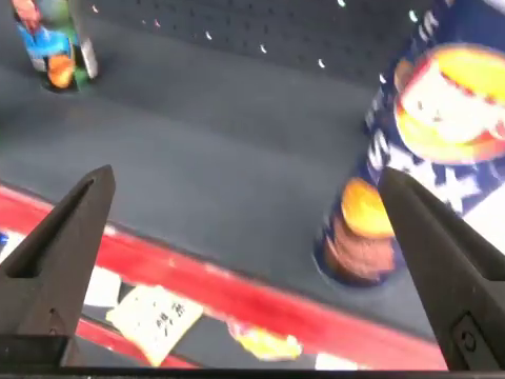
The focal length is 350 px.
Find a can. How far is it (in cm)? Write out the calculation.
Pixel: (57, 42)
Opposite edges: (26, 51), (83, 32)
Span in pixels = √((83 − 26)² + (51 − 32)²) = 60 px
Actual span ≈ 5.7 cm
Distance = focal length × actual span ÷ span in pixels = 350 × 5.7 ÷ 60 = 33.2 cm
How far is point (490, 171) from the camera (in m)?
0.14
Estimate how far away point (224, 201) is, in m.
0.30
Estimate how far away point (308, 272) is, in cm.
26.3
